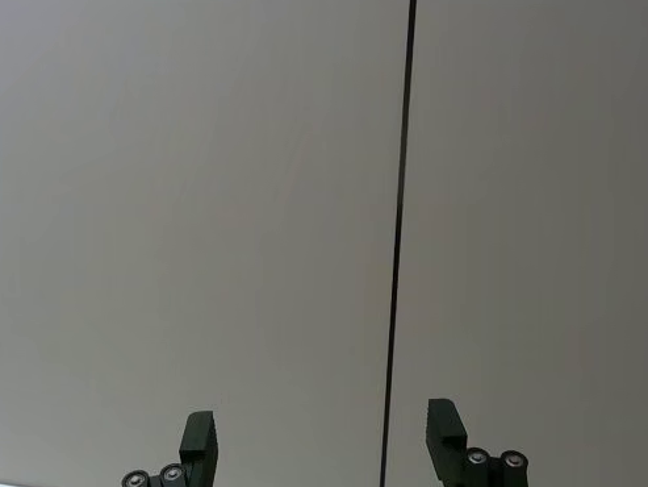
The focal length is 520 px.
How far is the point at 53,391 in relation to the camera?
0.482 metres

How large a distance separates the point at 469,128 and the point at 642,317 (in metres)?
0.182

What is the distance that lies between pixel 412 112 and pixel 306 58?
7.9 cm

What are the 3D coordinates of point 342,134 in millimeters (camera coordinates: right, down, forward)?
(12, -75, 362)

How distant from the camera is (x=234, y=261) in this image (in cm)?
40.5

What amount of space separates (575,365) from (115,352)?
38.1 cm

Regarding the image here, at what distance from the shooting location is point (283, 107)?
363mm

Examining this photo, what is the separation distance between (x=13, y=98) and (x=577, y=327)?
1.497 ft

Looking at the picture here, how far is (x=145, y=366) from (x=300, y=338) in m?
0.149

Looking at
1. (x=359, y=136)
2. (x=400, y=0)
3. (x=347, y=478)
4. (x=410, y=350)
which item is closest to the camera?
(x=400, y=0)

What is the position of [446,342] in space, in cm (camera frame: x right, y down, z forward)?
(9.4, 7.6, 39.7)

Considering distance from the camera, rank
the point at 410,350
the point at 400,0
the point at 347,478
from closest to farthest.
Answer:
1. the point at 400,0
2. the point at 410,350
3. the point at 347,478

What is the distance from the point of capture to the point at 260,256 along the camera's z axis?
40.1 centimetres

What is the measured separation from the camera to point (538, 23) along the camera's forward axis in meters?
0.322

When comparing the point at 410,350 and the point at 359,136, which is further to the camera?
the point at 410,350

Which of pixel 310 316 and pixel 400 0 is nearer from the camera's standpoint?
pixel 400 0

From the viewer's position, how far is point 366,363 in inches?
16.31

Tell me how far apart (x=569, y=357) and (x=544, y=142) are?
0.525 ft

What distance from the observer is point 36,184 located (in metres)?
0.414

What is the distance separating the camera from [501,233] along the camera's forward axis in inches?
14.35

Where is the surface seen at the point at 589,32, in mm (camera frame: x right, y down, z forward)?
(159, -127, 319)

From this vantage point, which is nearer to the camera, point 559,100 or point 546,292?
point 559,100

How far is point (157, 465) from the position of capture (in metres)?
0.489
